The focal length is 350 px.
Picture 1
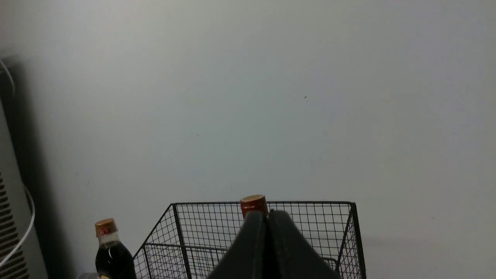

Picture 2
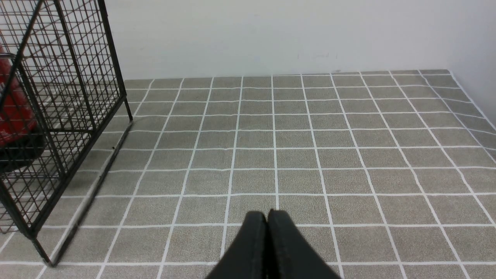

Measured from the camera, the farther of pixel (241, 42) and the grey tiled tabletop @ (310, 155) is pixel (241, 42).
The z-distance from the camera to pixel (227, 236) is 332 mm.
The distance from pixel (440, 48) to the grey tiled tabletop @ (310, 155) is 334 mm.
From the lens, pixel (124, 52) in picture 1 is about 680 mm away.
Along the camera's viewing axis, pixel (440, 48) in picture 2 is 585 mm out.
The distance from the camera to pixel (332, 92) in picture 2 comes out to 554 mm.
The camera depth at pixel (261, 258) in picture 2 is 85 mm.
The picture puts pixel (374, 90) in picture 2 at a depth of 555 mm.
